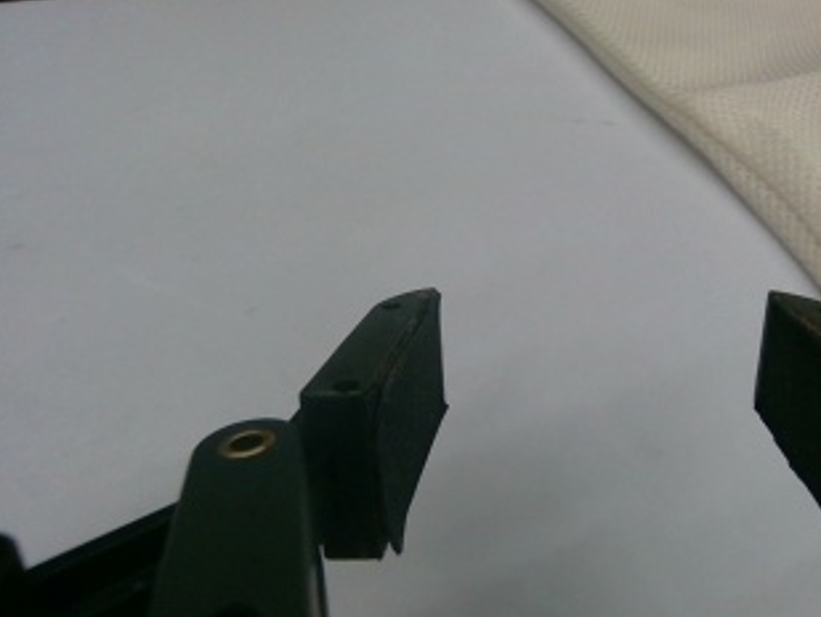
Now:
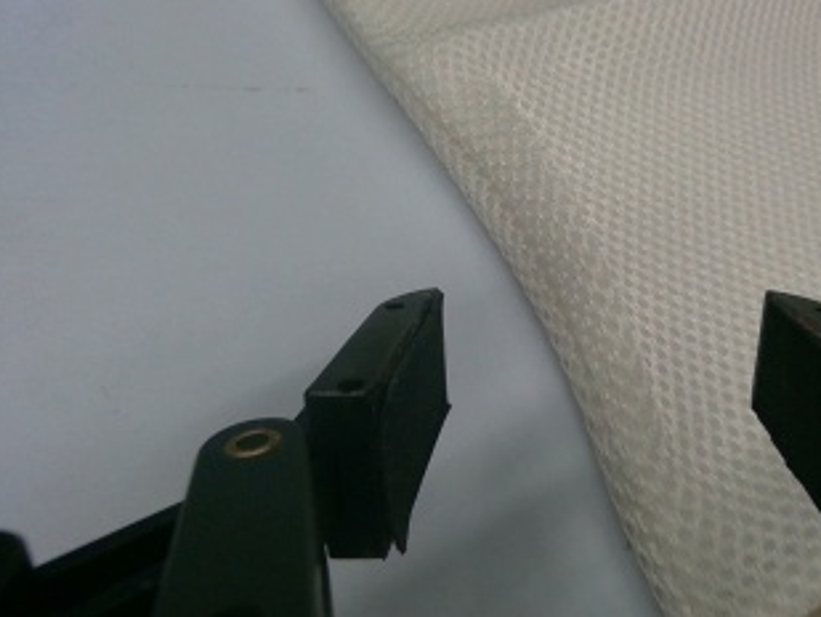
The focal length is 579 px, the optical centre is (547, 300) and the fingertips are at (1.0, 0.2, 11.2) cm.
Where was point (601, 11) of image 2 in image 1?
[811, 82]
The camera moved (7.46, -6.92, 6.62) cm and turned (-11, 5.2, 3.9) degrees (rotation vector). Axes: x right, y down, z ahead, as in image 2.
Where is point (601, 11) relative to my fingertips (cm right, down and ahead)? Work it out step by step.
Same point in image 1: (811, 82)
Lens distortion: small
With the camera's turn undone = (811, 82) rotated by (11, -5.2, -3.9) degrees = (752, -63)
Shift in x = 752 - 601 = 151 px
Pixels from centre = 752 - 547 = 205 px
Depth = (focal length * move right - pixels from centre * move ahead) / shift = (579 * 7.46 - 205 * 6.62) / 151 = (4319.34 - 1357.1) / 151 = 2962.24 / 151 = 19.6 cm
Right of the camera = (x - centre x) * depth / focal length = (601 - 547) * 19.6 / 579 = 1.8 cm
Down from the camera = (y - centre y) * depth / focal length = (11 - 300) * 19.6 / 579 = -9.8 cm
Offset = (right, down, depth) - fingertips = (1.8, -9.8, 19.6) - (1.0, 0.2, 11.2) = (0.8, -10.0, 8.4) cm
Would closing now pinch that exact spot? no
